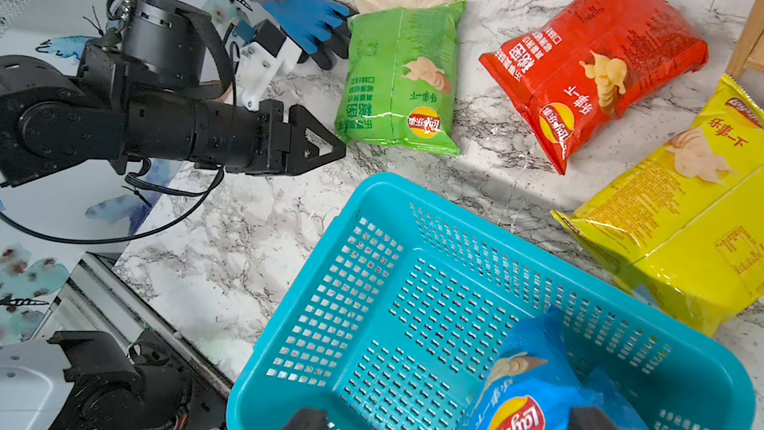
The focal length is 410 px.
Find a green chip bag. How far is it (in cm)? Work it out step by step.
Position in the image: (402, 52)
Opposite edges: (396, 145), (402, 8)
Size in the image = √((402 - 396)² + (145 - 8)²) = 137 px
True size ≈ 16.8 cm
Distance = focal length × true size / size in the image = 410 × 16.8 / 137 = 50.3 cm
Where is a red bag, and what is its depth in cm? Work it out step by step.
Position in the image: (572, 73)
Opposite edges: (559, 14), (630, 105)
Size in the image = √((630 - 559)² + (105 - 14)²) = 115 px
True size ≈ 11.9 cm
Distance = focal length × true size / size in the image = 410 × 11.9 / 115 = 42.4 cm
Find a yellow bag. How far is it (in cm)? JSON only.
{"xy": [717, 217], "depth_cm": 33.7}
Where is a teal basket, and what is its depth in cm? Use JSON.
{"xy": [414, 287], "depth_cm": 46.2}
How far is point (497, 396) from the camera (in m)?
0.23
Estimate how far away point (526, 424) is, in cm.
19.7
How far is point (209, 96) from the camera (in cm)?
34.3
